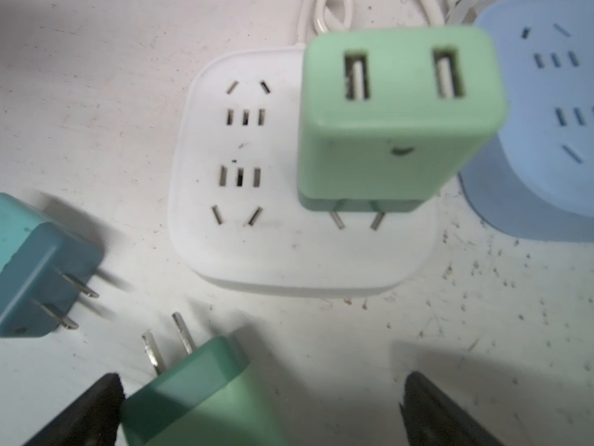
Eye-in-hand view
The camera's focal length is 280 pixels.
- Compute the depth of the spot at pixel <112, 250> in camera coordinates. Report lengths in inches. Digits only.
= 4.9
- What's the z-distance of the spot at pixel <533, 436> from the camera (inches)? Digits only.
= 4.3
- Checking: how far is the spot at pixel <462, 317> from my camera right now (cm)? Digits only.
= 12.2
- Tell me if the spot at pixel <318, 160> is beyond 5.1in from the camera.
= No
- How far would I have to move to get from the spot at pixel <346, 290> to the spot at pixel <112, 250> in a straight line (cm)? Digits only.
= 10.6
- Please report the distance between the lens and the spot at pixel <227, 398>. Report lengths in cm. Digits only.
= 8.5
